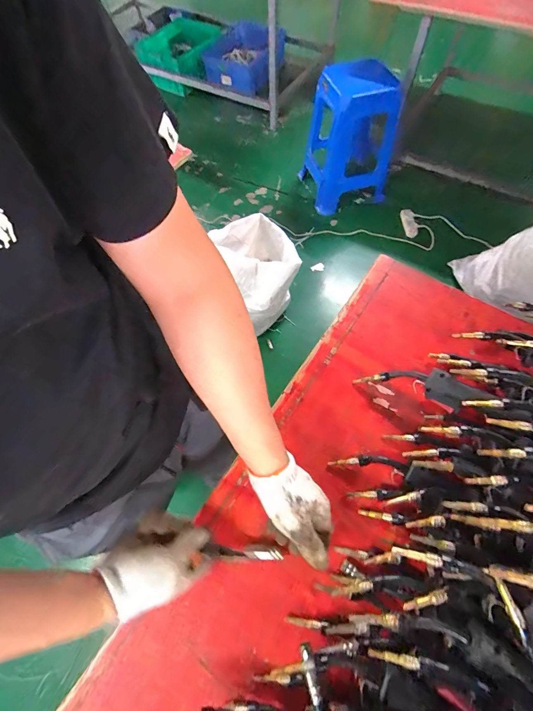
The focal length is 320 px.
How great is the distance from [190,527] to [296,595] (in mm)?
181

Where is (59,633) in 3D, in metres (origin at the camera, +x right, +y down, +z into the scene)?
(-0.202, 0.270, 0.316)

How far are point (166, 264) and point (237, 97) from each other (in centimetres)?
254.9

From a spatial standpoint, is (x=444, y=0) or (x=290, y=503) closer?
(x=290, y=503)

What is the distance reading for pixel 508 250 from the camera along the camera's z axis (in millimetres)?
1264

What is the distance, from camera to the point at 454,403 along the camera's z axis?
0.517 metres

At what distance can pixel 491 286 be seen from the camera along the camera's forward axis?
1.310m

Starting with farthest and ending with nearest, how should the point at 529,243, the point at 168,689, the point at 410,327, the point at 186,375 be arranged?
the point at 529,243, the point at 410,327, the point at 168,689, the point at 186,375

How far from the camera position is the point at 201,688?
0.418m

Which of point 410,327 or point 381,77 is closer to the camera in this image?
point 410,327

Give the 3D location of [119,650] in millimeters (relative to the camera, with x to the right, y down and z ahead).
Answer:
(-198, 395, 436)

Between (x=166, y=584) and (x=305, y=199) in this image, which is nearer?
(x=166, y=584)

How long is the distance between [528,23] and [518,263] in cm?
92.6

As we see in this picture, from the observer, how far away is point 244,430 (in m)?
0.370

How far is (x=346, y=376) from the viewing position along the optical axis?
0.601 m

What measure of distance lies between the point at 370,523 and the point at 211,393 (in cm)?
33.0

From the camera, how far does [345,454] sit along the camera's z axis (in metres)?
0.538

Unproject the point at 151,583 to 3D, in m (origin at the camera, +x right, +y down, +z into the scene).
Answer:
(-0.134, 0.263, 0.375)

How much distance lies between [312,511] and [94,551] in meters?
0.339

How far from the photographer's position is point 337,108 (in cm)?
145.9

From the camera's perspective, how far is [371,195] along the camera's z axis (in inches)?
70.66

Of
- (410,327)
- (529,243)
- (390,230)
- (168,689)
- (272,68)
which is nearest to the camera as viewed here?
(168,689)

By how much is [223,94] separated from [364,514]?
9.007 ft
